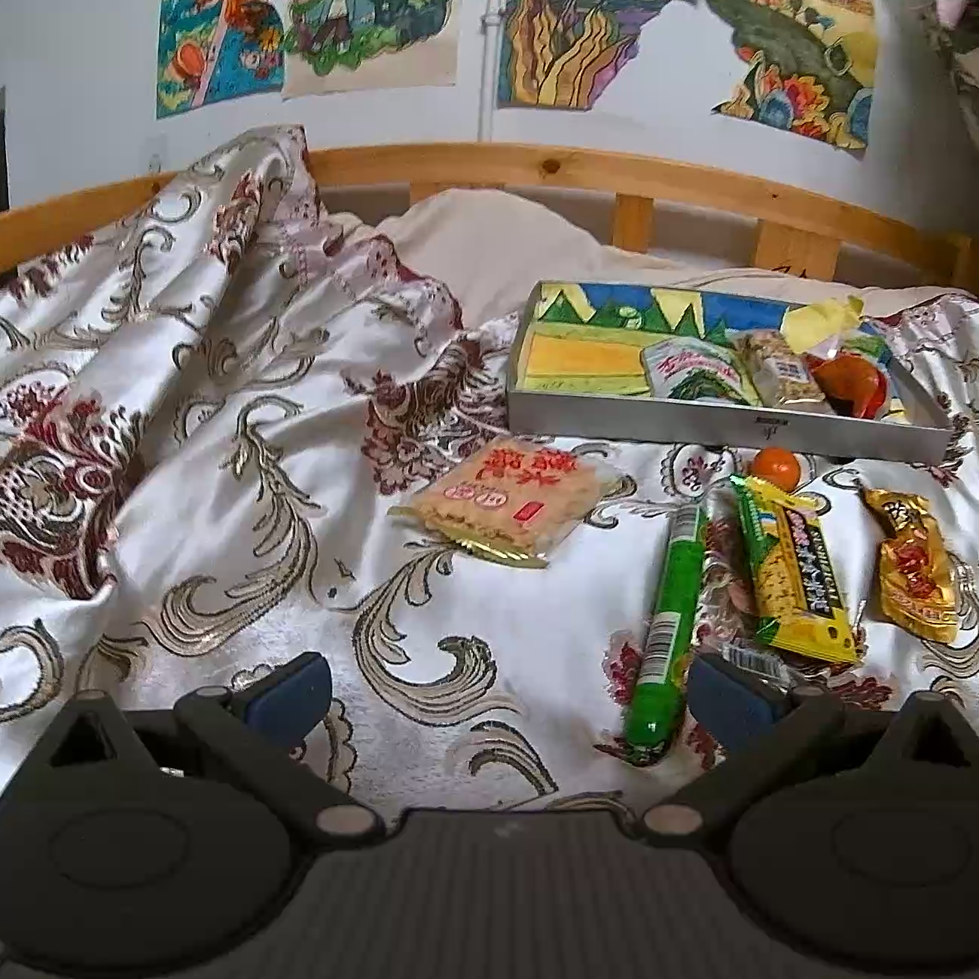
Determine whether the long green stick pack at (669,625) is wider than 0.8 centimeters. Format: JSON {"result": true}
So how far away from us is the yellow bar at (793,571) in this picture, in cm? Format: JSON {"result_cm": 23.6}
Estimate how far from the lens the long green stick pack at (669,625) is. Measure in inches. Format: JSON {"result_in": 8.8}
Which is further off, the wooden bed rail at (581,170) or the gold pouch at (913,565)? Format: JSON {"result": "wooden bed rail"}
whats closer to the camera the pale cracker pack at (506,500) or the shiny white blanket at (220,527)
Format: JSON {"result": "shiny white blanket"}
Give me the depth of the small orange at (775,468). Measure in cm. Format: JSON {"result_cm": 32.9}
